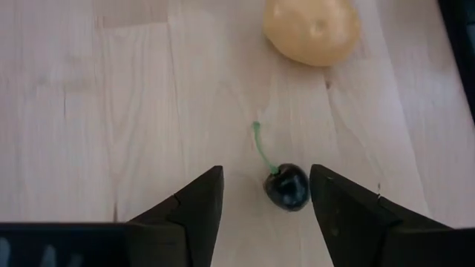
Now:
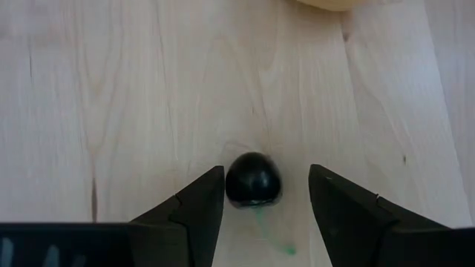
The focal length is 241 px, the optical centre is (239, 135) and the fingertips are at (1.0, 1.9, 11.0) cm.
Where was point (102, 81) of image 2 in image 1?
[124, 119]
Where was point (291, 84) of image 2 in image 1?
[283, 122]
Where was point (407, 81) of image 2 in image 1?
[378, 119]
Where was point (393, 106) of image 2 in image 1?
[368, 140]
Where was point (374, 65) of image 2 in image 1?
[351, 107]
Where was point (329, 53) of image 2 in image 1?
[314, 97]
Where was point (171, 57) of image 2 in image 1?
[184, 100]
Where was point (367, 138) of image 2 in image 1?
[347, 167]
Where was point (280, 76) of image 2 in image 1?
[275, 115]
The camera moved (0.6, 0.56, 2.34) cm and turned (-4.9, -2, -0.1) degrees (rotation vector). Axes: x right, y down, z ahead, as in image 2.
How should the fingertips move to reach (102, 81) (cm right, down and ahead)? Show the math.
Match in image 1: (124, 119)
Lens distortion: small
With the camera's turn undone = (124, 119) rotated by (4.9, 2, 0.1) degrees = (133, 98)
Disparity in x = 133 - 102 = 31 px
Pixels from centre = 133 - 239 = -106 px
Depth = (focal length · move right - pixels from centre · move ahead) / disparity = (241 · 0.6 - (-106) · 2.34) / 31 = (144.6 - (-248.04)) / 31 = 392.64 / 31 = 12.7 cm
Right of the camera = (x - centre x) · depth / focal length = (102 - 239) · 12.7 / 241 = -7.2 cm
Down from the camera = (y - centre y) · depth / focal length = (81 - 135) · 12.7 / 241 = -2.8 cm
Offset = (right, down, depth) - fingertips = (-7.2, -2.8, 12.7) - (1.0, 1.9, 11.0) = (-8.2, -4.7, 1.7) cm
Is that point where the fingertips would close? no
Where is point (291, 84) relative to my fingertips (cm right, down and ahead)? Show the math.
Match in image 1: (283, 122)
Lens distortion: small
With the camera's turn undone = (283, 122) rotated by (4.9, 2, 0.1) degrees = (292, 101)
Disparity in y = 101 - 84 = 17 px
Pixels from centre = 101 - 135 = -34 px
Depth = (focal length · move down - pixels from centre · move ahead) / disparity = (241 · 0.56 - (-34) · 2.34) / 17 = (134.96 - (-79.56)) / 17 = 214.52 / 17 = 12.6 cm
Right of the camera = (x - centre x) · depth / focal length = (291 - 239) · 12.6 / 241 = 2.7 cm
Down from the camera = (y - centre y) · depth / focal length = (84 - 135) · 12.6 / 241 = -2.7 cm
Offset = (right, down, depth) - fingertips = (2.7, -2.7, 12.6) - (1.0, 1.9, 11.0) = (1.7, -4.6, 1.6) cm
Is that point where the fingertips would close? no
